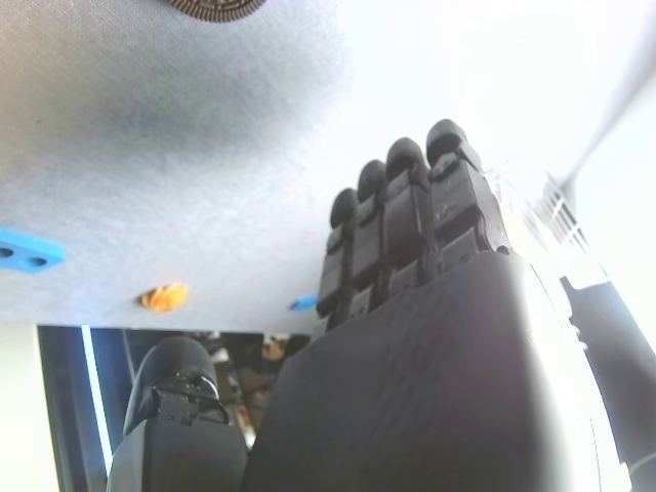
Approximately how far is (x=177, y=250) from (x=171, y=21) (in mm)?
188

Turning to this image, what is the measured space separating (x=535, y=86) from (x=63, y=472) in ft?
2.309

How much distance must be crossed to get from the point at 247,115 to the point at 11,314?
246mm

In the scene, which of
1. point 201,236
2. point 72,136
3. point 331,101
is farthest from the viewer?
point 201,236

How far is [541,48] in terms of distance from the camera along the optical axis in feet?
0.842

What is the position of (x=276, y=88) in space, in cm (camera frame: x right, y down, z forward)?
(-4.0, -9.1, 17.7)

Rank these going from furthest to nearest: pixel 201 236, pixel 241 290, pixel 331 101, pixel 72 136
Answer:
pixel 241 290 > pixel 201 236 > pixel 331 101 > pixel 72 136

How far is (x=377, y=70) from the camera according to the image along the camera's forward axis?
19.8cm

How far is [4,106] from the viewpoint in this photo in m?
0.126

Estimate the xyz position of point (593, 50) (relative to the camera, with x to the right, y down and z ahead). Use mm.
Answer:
(217, -189, 296)

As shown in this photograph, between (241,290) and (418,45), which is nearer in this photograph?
(418,45)

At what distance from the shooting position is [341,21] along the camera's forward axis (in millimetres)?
160

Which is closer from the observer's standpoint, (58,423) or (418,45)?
(418,45)

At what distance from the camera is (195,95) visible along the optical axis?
0.160m

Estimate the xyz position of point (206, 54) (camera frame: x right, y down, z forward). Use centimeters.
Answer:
(-6.3, -9.0, 14.5)

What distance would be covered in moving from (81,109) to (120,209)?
0.255 feet

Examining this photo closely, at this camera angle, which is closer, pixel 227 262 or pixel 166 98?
pixel 166 98

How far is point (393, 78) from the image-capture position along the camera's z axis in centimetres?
20.9

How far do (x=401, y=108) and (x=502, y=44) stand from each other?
80 mm

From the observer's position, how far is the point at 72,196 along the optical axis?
0.593 feet

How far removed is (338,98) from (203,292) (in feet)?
0.902

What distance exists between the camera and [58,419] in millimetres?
456

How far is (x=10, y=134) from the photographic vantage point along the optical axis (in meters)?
0.137
